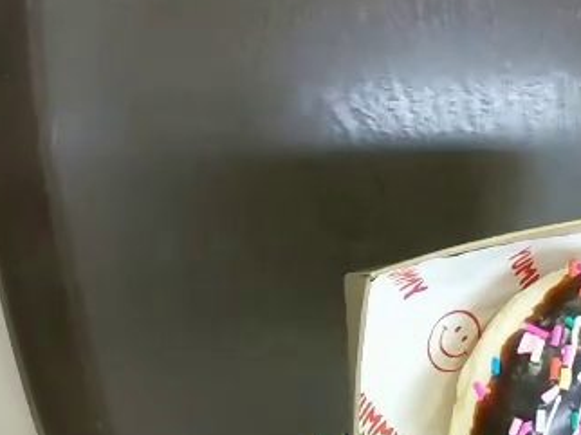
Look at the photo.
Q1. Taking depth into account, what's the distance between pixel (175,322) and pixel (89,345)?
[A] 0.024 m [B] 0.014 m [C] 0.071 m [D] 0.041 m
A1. D

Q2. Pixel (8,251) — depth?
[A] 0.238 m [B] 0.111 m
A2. A

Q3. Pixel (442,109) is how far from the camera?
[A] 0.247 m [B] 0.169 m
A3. A

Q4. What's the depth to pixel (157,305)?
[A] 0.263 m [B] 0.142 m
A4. A

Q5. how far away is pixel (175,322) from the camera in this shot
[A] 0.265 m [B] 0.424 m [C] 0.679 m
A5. A

